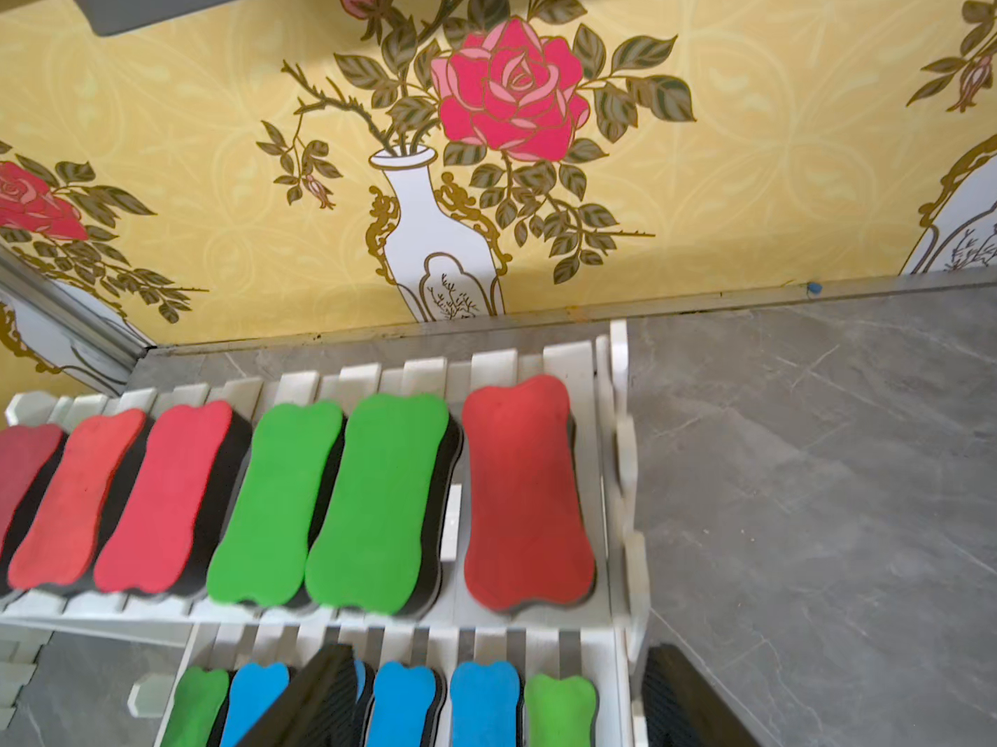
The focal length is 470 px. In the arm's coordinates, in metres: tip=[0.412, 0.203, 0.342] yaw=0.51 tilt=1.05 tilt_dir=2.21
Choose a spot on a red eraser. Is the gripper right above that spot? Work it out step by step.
Red eraser: at (529, 552)
Going straight down, the gripper lands at: (569, 706)
Offset right in the image ≈ 0.002 m
Offset up in the image ≈ 0.033 m
Image right, in the arm's axes = (cos(yaw), sin(yaw)) = (cos(0.51), sin(0.51)) = (0.873, 0.488)
Image up, in the arm's axes = (-sin(yaw), cos(yaw)) = (-0.488, 0.873)
Move = offset right × image right + offset up × image up = 0.002 × (0.873, 0.488) + 0.033 × (-0.488, 0.873) = (-0.014, 0.030) m
Goal = tip + move = (0.412, 0.203) + (-0.014, 0.030) = (0.398, 0.233) m
Length of the move = √((-0.014)² + 0.030²) = 0.033 m
Lined up (within 0.02 m)? 0.033 ≥ 0.02, so no
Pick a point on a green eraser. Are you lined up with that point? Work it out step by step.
Green eraser: at (259, 561)
Going straight down, the gripper lands at: (569, 706)
Offset right in the image ≈ -0.086 m
Offset up in the image ≈ 0.033 m
Image right, in the arm's axes = (cos(yaw), sin(yaw)) = (cos(0.51), sin(0.51)) = (0.873, 0.488)
Image up, in the arm's axes = (-sin(yaw), cos(yaw)) = (-0.488, 0.873)
Move = offset right × image right + offset up × image up = -0.086 × (0.873, 0.488) + 0.033 × (-0.488, 0.873) = (-0.091, -0.013) m
Goal = tip + move = (0.412, 0.203) + (-0.091, -0.013) = (0.321, 0.190) m
Length of the move = √((-0.091)² + (-0.013)²) = 0.092 m
Lined up (within 0.02 m)? 0.092 ≥ 0.02, so no
